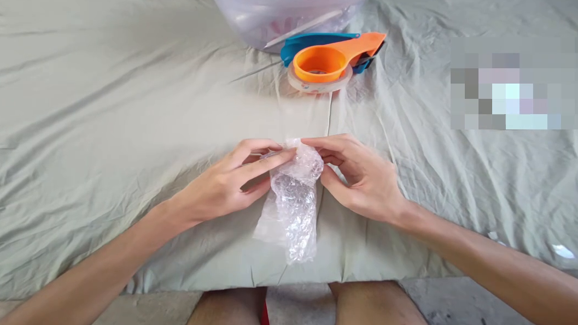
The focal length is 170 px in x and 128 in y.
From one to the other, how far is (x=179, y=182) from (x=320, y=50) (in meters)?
0.343

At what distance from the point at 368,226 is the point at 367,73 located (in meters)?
0.332

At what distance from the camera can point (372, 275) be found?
0.237m

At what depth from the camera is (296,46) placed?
0.912 feet

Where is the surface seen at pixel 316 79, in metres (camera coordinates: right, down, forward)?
(0.041, -0.165, 0.259)

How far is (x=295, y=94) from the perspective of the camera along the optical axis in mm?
296

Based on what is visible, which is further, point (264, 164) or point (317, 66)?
point (317, 66)

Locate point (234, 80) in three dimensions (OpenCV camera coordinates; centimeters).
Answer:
(-10.0, -19.7, 29.6)

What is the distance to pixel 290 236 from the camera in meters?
0.160

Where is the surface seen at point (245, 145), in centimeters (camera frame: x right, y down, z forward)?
(-4.6, -2.3, 17.6)

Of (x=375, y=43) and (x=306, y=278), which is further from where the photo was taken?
(x=375, y=43)

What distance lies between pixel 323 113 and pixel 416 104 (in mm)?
156

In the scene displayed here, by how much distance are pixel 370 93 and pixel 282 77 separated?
157 mm

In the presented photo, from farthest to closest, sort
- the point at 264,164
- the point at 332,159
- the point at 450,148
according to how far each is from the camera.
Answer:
1. the point at 450,148
2. the point at 332,159
3. the point at 264,164

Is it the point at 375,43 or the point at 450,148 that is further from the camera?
the point at 450,148

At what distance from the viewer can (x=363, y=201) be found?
18.8cm

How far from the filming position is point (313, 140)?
190 mm

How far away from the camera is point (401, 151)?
28.4 centimetres

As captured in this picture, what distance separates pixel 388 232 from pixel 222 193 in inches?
9.04

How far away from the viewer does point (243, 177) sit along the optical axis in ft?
0.557

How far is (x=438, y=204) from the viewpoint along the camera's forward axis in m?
0.272

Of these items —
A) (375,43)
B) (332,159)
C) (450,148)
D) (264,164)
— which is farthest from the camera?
(450,148)

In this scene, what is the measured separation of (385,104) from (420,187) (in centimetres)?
18.1
